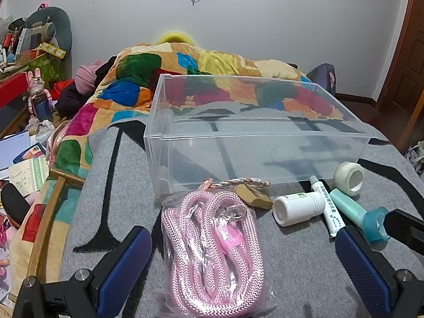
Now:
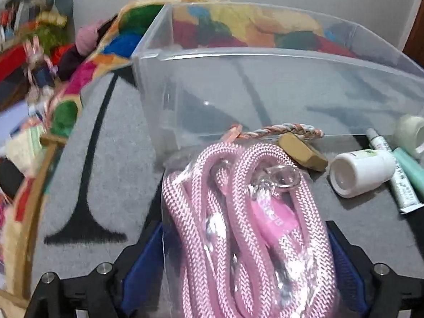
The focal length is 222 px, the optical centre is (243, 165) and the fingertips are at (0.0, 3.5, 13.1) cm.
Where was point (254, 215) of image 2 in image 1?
[217, 235]
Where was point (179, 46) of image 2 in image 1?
[171, 114]
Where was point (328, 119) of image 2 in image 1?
[280, 170]
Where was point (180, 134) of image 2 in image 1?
[172, 183]
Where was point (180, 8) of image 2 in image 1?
[173, 78]
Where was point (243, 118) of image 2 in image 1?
[215, 171]
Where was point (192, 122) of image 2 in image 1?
[180, 175]
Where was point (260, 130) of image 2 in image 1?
[224, 182]
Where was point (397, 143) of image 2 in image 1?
[336, 185]
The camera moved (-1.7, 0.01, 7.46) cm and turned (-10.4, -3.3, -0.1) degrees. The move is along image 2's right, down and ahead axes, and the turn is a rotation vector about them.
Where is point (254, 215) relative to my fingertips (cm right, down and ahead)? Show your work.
Same point in image 1: (217, 235)
Lens distortion: too large to triangulate
Estimated depth ≈ 10.6 cm
Right of the camera = (x - centre x) * depth / focal length = (254 - 243) * 10.6 / 222 = 0.5 cm
Down from the camera = (y - centre y) * depth / focal length = (215 - 165) * 10.6 / 222 = 2.4 cm
Offset = (right, down, depth) - fingertips = (0.5, 2.4, 10.6) - (0.0, 3.5, 13.1) = (0.5, -1.1, -2.5) cm
Between the fingers? maybe
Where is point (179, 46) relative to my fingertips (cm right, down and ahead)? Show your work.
Same point in image 1: (171, 114)
Lens distortion: too large to triangulate
Estimated depth ≈ 22.4 cm
Right of the camera ≈ -7.5 cm
Down from the camera ≈ -13.8 cm
Offset = (right, down, depth) - fingertips = (-7.5, -13.8, 22.4) - (0.0, 3.5, 13.1) = (-7.5, -17.3, 9.3) cm
Between the fingers? no
